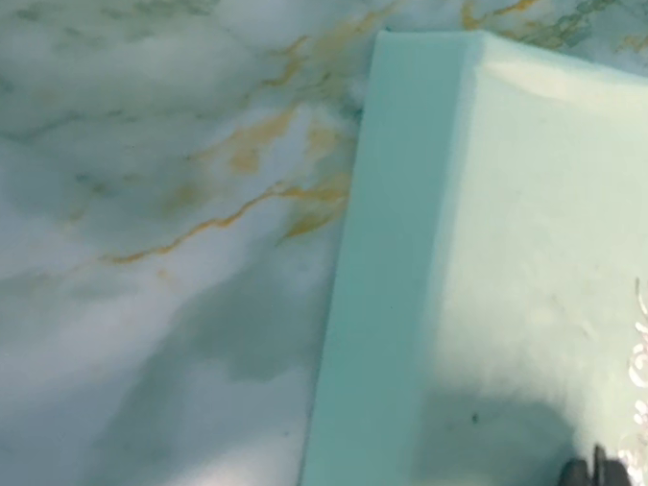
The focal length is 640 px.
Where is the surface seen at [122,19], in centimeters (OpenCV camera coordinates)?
(-2.6, -2.9, 10.0)

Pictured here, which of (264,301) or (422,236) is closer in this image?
(422,236)

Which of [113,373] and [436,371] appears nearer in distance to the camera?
[436,371]

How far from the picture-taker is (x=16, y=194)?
10.2 centimetres

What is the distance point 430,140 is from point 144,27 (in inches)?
1.69

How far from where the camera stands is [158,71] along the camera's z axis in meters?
0.103

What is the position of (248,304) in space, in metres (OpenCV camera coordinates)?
(-0.010, 0.008, 0.114)

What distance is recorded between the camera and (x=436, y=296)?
0.084 meters

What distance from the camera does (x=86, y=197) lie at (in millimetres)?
104

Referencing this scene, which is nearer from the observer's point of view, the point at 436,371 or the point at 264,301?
the point at 436,371

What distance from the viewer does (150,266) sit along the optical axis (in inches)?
4.27

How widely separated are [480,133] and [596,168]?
0.020 m

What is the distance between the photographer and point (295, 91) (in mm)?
108

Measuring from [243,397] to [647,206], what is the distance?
0.227 ft

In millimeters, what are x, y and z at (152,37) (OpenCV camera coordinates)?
(-22, -27, 102)

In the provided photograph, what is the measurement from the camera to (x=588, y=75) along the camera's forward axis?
84mm

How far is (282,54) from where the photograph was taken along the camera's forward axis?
0.107 metres

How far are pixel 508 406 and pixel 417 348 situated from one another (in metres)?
0.016

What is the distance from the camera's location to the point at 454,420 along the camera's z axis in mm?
88

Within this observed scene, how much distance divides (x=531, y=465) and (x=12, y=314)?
7.1 centimetres

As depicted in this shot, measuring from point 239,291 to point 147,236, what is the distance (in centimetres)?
1.5
